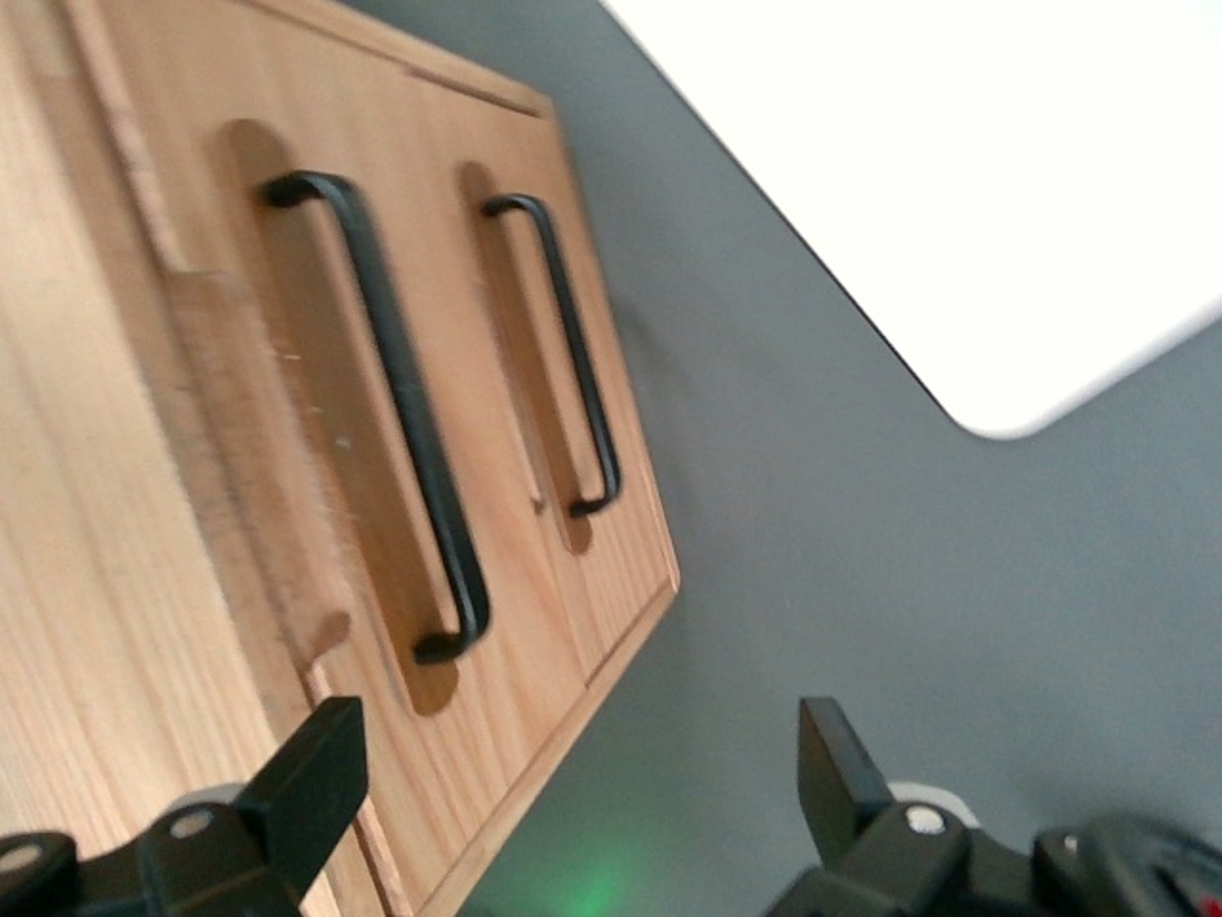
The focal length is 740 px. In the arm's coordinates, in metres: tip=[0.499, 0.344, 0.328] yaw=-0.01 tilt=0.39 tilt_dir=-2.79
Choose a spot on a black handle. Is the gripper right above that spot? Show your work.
Black handle: at (291, 190)
Going straight down, the gripper lands at: (805, 406)
Error right in the image: about -0.125 m
Error up in the image: about 0.116 m
Image right, in the arm's axes = (cos(yaw), sin(yaw)) = (cos(-0.01), sin(-0.01)) = (1.000, -0.010)
Image up, in the arm's axes = (-sin(yaw), cos(yaw)) = (0.010, 1.000)
Move = error right * image right + error up * image up = -0.125 * (1.000, -0.010) + 0.116 * (0.010, 1.000) = (-0.124, 0.117) m
Target = tip + move = (0.499, 0.344) + (-0.124, 0.117) = (0.375, 0.461) m
Length of the move = sqrt((-0.124)^2 + 0.117^2) = 0.170 m
Lined up (within 0.02 m)? 0.170 >= 0.02, so no
